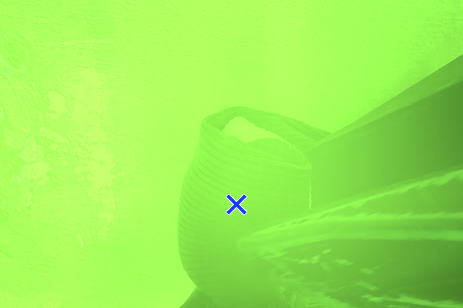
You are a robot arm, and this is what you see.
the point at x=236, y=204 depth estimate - 102 mm
